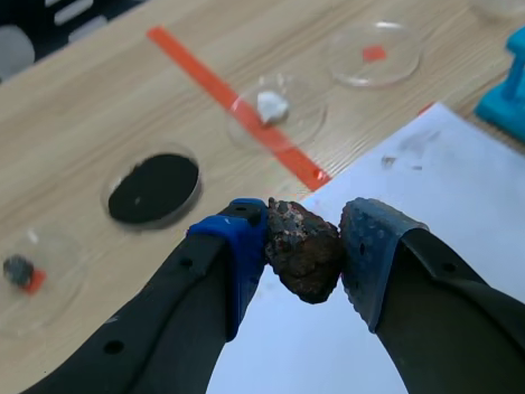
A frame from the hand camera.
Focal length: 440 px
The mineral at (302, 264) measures 1.0 inches across.
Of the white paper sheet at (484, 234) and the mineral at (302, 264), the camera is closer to the mineral.
